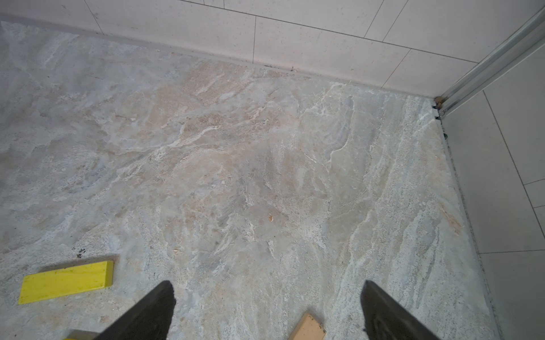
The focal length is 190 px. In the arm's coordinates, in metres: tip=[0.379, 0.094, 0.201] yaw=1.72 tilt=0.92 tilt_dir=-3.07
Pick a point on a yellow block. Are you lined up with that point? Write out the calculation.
Yellow block: at (48, 285)
Going straight down, the gripper lands at: (251, 282)
Gap right in the picture ≈ -0.247 m
Gap up in the picture ≈ -0.004 m
Picture right, in the arm's axes = (cos(yaw), sin(yaw)) = (cos(1.72), sin(1.72)) = (-0.149, 0.989)
Picture up, in the arm's axes = (-sin(yaw), cos(yaw)) = (-0.989, -0.149)
Move = gap right × picture right + gap up × picture up = -0.247 × (-0.149, 0.989) + (-0.004) × (-0.989, -0.149) = (0.041, -0.244) m
Target = tip + move = (0.379, 0.094) + (0.041, -0.244) = (0.420, -0.150) m
Distance to move = √(0.041² + (-0.244)²) = 0.247 m
Lined up (within 0.02 m)? 0.247 ≥ 0.02, so no
